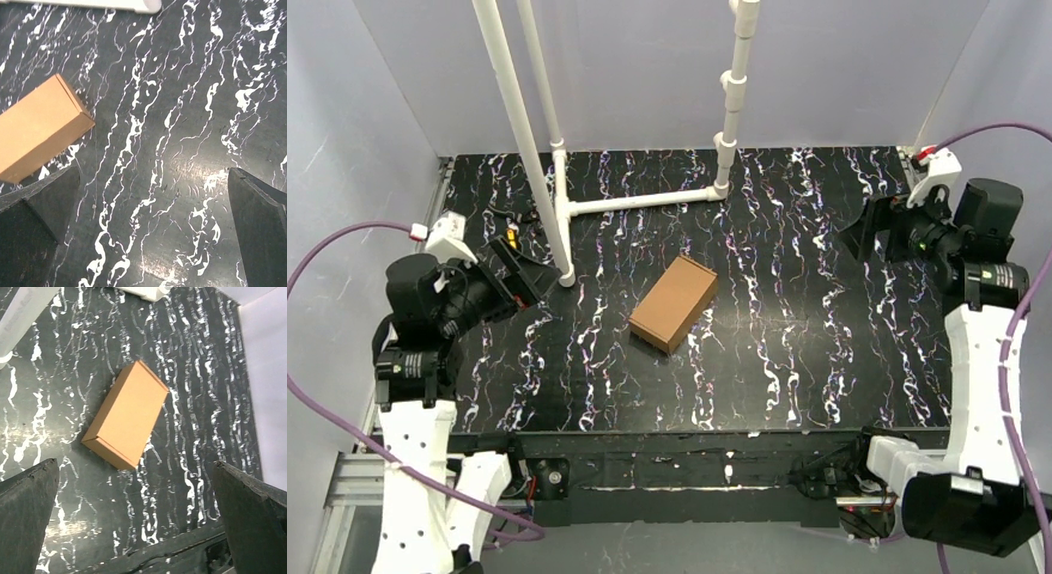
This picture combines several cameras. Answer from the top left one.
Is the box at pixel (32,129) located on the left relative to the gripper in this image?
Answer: yes
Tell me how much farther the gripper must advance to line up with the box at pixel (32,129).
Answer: 218 millimeters
